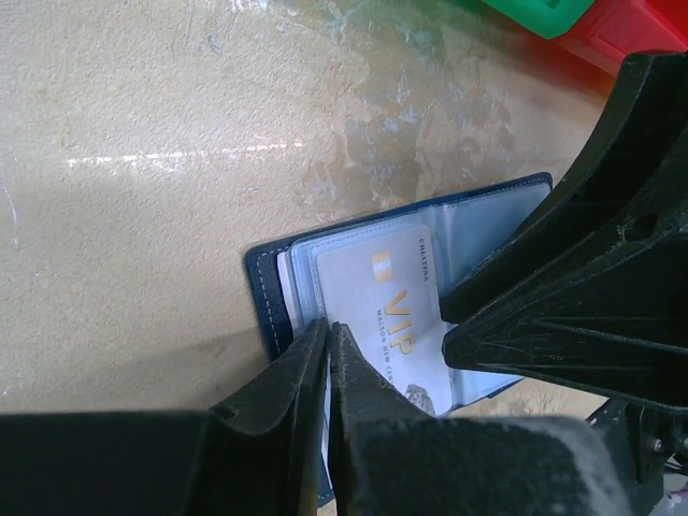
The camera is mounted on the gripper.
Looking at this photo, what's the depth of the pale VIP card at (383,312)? 16.6 cm
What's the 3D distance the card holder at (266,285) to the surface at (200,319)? 2.4 cm
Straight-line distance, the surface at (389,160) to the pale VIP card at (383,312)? 6.1 cm
